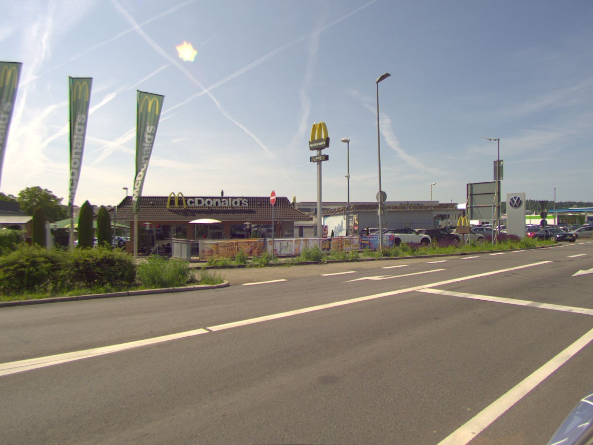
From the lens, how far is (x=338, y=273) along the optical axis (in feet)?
40.1

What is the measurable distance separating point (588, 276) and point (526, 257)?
656 centimetres

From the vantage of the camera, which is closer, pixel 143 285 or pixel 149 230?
pixel 143 285

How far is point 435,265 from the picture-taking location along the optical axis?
1383 cm

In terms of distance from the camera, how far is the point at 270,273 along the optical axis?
12320 millimetres

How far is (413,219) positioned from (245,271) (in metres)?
32.7

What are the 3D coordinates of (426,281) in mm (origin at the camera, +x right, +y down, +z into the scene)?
(3450, 1517, 9801)

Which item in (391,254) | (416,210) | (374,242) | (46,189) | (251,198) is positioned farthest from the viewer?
(46,189)

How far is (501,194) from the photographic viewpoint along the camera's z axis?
23.9 metres

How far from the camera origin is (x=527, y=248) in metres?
22.6

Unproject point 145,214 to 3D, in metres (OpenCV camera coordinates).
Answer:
(-11.21, -0.56, 27.40)

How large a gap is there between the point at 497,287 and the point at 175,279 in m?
7.87

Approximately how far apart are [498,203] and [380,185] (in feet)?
34.3

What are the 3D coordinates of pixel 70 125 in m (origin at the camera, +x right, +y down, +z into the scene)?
(-11.47, -4.73, 18.64)

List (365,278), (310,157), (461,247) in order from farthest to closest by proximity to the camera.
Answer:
1. (310,157)
2. (461,247)
3. (365,278)

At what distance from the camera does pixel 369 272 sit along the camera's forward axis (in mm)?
12089

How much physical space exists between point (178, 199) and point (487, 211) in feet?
73.9

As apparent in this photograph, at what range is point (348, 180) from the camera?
26611 mm

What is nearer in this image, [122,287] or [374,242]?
[122,287]

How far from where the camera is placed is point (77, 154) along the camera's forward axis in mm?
18109

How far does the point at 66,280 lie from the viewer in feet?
28.5

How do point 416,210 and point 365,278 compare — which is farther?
point 416,210

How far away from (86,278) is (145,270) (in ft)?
4.24
